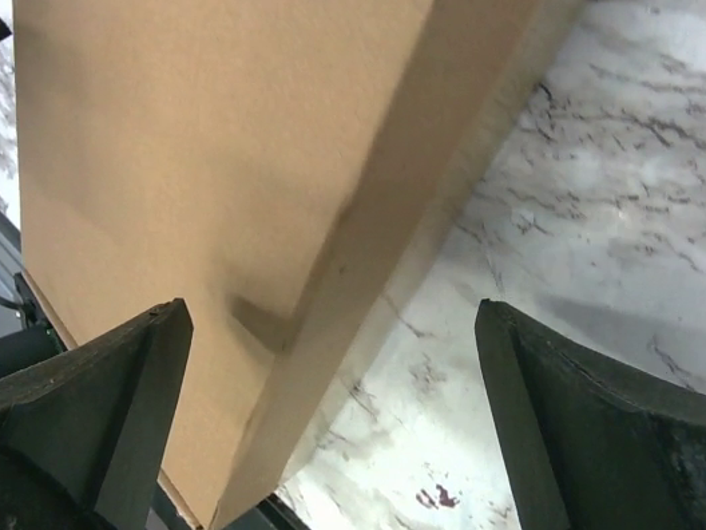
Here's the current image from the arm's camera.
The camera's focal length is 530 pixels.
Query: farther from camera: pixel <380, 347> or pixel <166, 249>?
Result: Pixel <380, 347>.
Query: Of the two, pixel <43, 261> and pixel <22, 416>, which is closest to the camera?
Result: Pixel <22, 416>.
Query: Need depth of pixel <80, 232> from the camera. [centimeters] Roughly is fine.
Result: Around 22 cm.
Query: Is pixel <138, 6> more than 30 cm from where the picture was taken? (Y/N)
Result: N.
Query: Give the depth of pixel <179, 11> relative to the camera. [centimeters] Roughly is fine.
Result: Around 13 cm.
